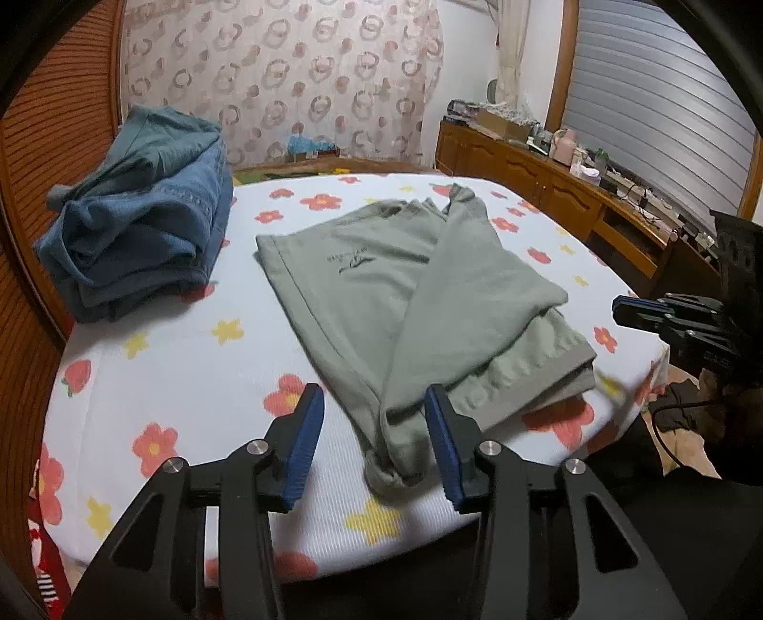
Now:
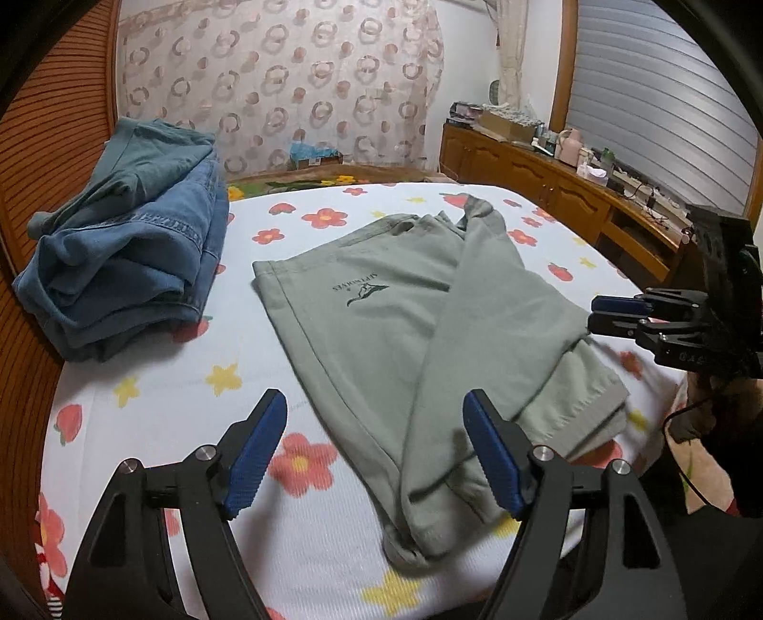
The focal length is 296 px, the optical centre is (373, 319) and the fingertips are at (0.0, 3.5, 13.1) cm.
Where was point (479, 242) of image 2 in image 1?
[459, 223]
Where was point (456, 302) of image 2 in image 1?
[434, 271]
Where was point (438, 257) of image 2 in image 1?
[422, 236]
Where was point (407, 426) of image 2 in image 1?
[388, 366]
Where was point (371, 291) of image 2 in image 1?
[360, 262]
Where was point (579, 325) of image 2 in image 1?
[550, 296]
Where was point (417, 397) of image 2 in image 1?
[397, 344]
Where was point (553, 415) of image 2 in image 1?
[521, 365]
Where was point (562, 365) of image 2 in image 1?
[531, 326]
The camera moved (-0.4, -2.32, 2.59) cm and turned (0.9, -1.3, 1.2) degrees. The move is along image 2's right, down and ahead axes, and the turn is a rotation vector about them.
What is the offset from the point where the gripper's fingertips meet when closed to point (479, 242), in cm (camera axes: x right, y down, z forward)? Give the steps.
Same point in image 1: (459, 223)
Lens distortion: too large to triangulate
Estimated depth ~ 25.0 cm
Right of the camera ~ 9.5 cm
Down from the camera ~ -7.0 cm
Offset = (right, down, depth) - fingertips = (9.5, -7.0, 25.0) - (0.0, 3.5, 13.1) = (9.5, -10.5, 11.9) cm
If I closed now, would that point be between the fingertips? no
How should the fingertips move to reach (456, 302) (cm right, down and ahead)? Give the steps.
Same point in image 1: (434, 271)
Lens distortion: small
Corrected for the turn = (434, 271) rotated by (-0.9, 1.3, -1.2) degrees = (440, 274)
Shift in y = 274 - 302 = -28 px
Pixels from centre = 274 - 319 = -45 px
Depth = (focal length * move down - pixels from centre * move ahead) / shift = (296 * (-2.32) - (-45) * 2.59) / (-28) = (-686.72 - (-116.55)) / (-28) = -570.17 / (-28) = 20.4 cm
Right of the camera = (x - centre x) * depth / focal length = (456 - 373) * 20.4 / 296 = 5.7 cm
Down from the camera = (y - centre y) * depth / focal length = (302 - 319) * 20.4 / 296 = -1.2 cm
Offset = (right, down, depth) - fingertips = (5.7, -1.2, 20.4) - (0.0, 3.5, 13.1) = (5.7, -4.7, 7.3) cm
If I closed now, would that point be between the fingertips? no
